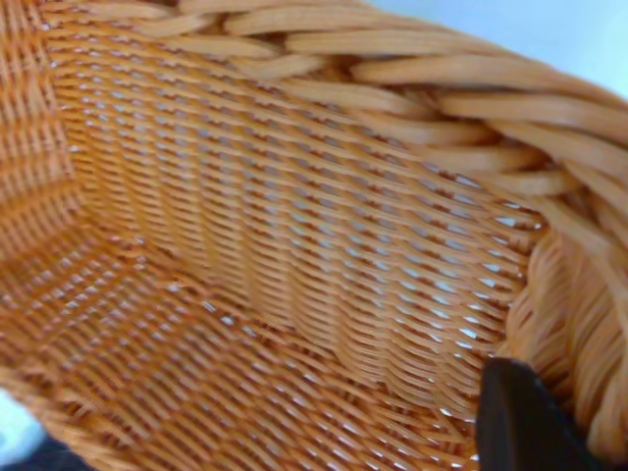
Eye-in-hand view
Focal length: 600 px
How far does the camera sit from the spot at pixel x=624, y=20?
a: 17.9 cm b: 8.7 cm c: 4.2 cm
a
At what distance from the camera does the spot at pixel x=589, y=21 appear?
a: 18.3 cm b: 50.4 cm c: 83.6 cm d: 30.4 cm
a
